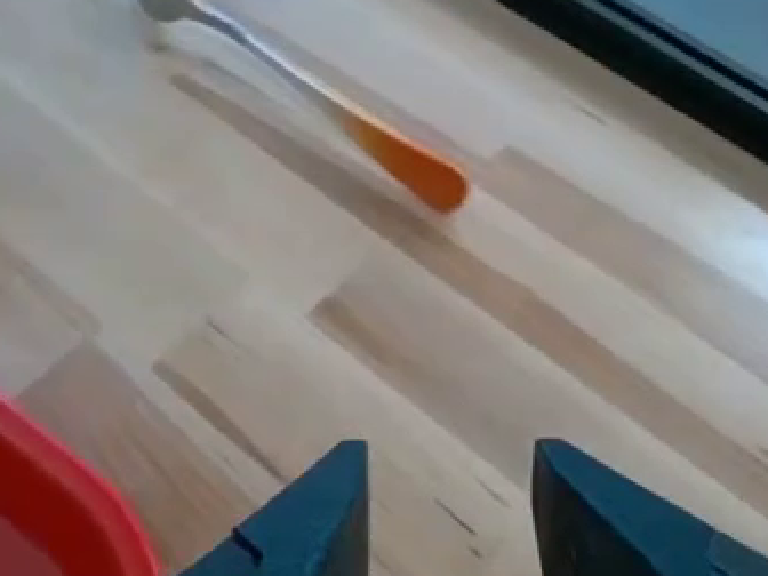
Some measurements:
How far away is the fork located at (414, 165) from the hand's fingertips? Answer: 7.1 in.
